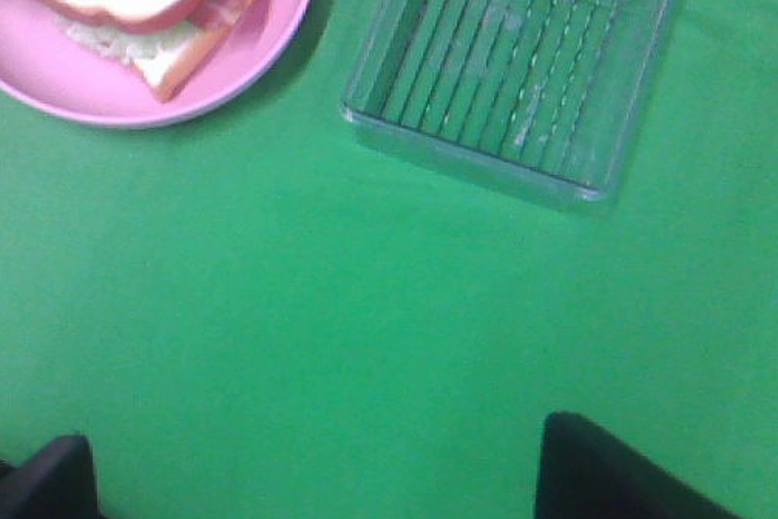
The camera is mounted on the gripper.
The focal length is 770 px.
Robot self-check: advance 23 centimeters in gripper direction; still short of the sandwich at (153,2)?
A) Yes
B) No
A
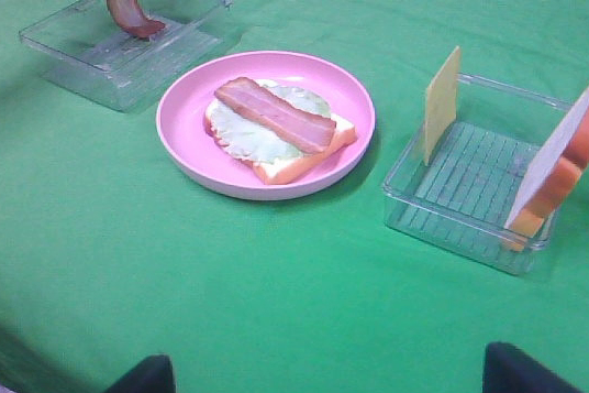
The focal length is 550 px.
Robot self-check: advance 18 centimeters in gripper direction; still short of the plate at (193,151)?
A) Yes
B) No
A
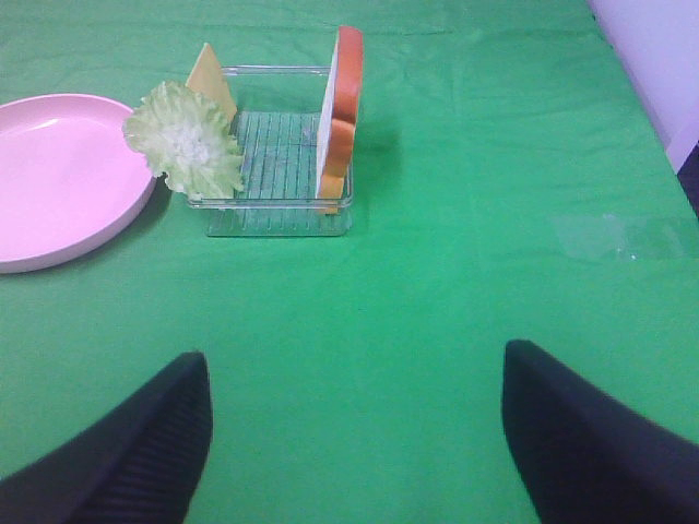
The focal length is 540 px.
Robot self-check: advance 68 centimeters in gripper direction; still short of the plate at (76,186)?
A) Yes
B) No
B
